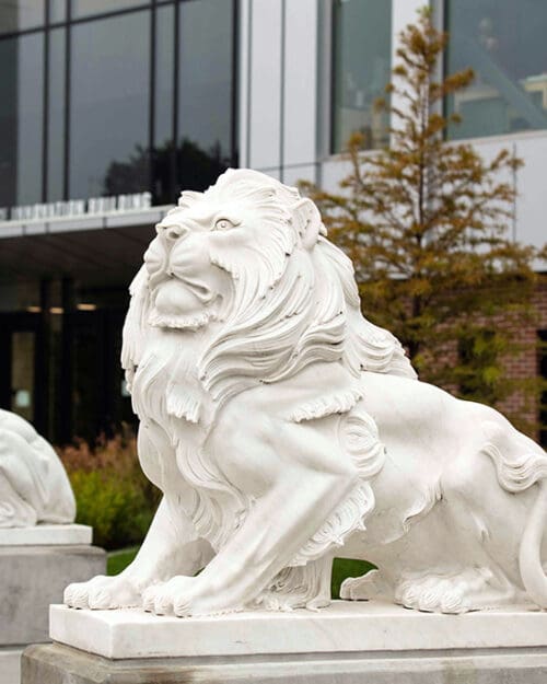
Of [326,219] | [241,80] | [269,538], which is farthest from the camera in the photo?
[241,80]

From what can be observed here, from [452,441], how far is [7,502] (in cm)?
473

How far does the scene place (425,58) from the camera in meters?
15.6

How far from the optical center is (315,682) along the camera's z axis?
4605mm

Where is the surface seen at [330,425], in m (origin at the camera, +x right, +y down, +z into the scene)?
(0.20, 0.30, 4.89)

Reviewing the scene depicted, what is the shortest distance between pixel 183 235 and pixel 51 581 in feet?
15.7

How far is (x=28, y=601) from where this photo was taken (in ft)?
30.2

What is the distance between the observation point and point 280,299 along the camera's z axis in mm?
4805

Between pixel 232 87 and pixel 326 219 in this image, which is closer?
pixel 326 219

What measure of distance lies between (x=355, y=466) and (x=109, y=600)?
3.25 ft

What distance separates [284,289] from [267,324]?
146 mm

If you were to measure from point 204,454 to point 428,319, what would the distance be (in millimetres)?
9644

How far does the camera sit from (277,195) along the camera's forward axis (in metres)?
5.03

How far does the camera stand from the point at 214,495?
482 centimetres

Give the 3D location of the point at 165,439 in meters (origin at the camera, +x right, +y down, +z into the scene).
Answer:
(-0.38, 0.34, 4.85)

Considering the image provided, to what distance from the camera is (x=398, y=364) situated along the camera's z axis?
528 cm

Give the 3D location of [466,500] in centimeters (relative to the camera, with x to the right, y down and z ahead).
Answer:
(71, 58, 503)

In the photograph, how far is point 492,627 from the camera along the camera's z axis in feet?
16.2

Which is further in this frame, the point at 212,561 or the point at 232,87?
the point at 232,87

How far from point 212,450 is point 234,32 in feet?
64.3

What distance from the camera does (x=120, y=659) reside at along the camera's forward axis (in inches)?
176

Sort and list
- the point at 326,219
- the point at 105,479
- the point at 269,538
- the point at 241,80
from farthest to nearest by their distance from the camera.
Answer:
the point at 241,80 → the point at 105,479 → the point at 326,219 → the point at 269,538

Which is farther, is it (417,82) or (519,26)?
(519,26)
